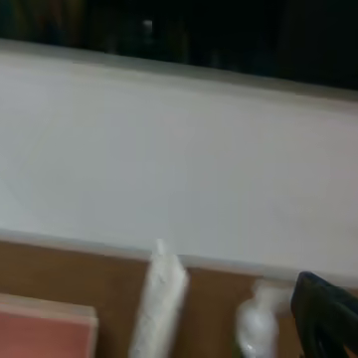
**would 50 centimeters of forward travel leave the gripper short of the bottle at (262, 318)
Return a boolean.**
False

**Should the gripper go up or down in the onboard camera view so it's aimed squarely at the bottle at (262, 318)?**
Down, in its own frame.

**Before grasping the tube at (157, 298), what lateral and vertical alignment move is needed?**
Move 2.7 centimeters to the right and 21.4 centimeters down.

**how far away is the tube at (157, 298) from the camera in this shot**
The camera is 37.8 centimeters from the tube at (157, 298).

**What direction, left or right, puts the gripper in line with the bottle at (262, 318)?**
It's right for the bottle at (262, 318).

